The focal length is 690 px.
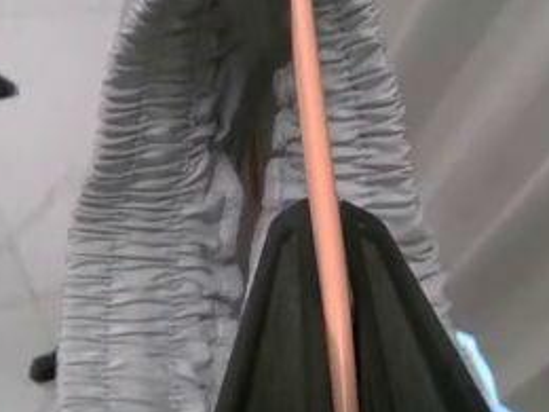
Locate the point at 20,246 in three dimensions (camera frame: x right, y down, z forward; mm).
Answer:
(-492, 78, 1311)

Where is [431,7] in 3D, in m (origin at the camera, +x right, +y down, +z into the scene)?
(0.296, -0.372, 1.303)

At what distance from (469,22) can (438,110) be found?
0.645 feet

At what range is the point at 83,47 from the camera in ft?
5.63

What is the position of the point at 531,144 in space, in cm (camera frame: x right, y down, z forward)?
(46.2, -10.9, 123.9)

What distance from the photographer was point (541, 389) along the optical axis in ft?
4.30

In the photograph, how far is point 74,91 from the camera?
161.3 centimetres

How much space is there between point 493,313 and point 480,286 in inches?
2.79

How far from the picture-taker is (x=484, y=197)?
1.36m

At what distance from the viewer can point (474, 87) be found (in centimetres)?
131.9

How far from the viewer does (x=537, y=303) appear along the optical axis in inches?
51.29

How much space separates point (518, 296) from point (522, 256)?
97mm

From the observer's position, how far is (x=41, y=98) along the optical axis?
5.147 ft

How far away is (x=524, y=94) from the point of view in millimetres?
1220

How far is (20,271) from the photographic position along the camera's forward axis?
1.27 m
